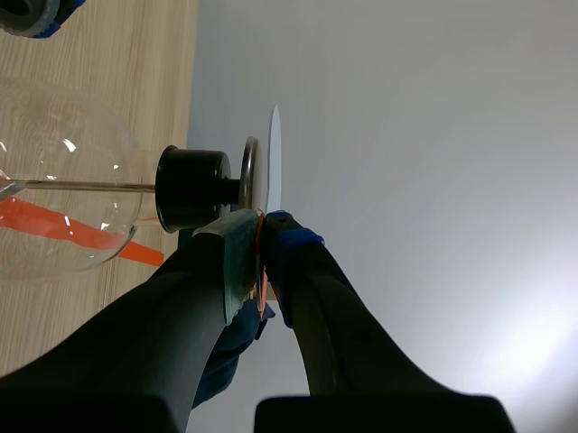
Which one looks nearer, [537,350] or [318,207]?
[318,207]

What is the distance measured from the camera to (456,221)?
107.6cm

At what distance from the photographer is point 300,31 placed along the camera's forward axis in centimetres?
81.6

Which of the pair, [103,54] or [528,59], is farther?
[528,59]

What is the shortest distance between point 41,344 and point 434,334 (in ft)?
4.511

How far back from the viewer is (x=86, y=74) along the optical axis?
0.294 metres

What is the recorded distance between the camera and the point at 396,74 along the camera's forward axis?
0.867 metres

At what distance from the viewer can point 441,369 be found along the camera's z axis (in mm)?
1479

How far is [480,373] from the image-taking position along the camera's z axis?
1.489m

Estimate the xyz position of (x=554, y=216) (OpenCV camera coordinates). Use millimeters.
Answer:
(794, 8, 1067)

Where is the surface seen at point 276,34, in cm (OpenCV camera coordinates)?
(-4.2, -42.0, 81.8)

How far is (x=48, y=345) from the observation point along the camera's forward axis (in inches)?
9.91

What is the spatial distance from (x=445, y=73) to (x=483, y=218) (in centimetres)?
46.3

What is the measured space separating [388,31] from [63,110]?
770 mm

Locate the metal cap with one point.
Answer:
(248, 176)

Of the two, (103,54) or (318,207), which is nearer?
(103,54)

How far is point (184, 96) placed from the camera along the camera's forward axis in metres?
0.585

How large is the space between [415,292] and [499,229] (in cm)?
34.4

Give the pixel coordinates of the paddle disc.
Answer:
(273, 172)
